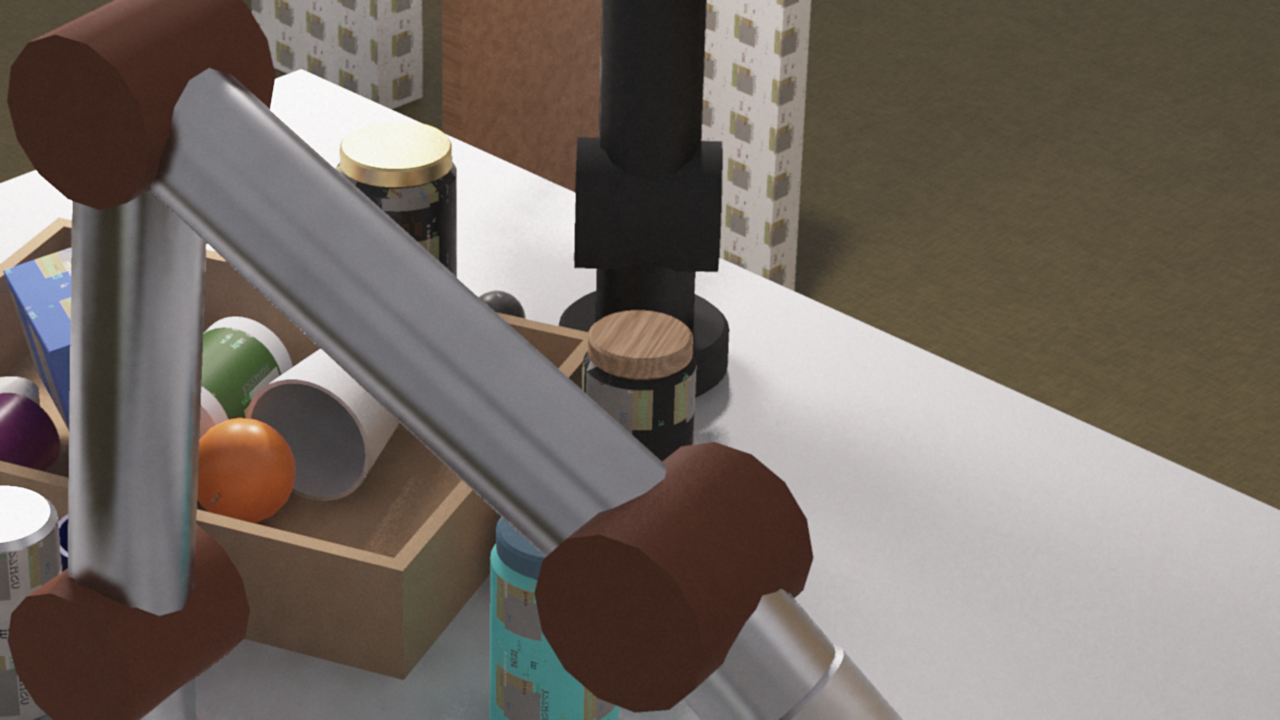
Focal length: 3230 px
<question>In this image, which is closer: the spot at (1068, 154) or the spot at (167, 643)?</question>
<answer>The spot at (167, 643) is the nearer one.</answer>
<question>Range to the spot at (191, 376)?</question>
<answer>5.2 ft.</answer>
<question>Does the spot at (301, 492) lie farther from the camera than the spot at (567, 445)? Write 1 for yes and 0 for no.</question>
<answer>1</answer>
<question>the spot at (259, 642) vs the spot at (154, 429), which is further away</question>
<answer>The spot at (259, 642) is further.</answer>
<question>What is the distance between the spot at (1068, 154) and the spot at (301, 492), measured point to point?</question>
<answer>It comes to 8.2 ft.</answer>
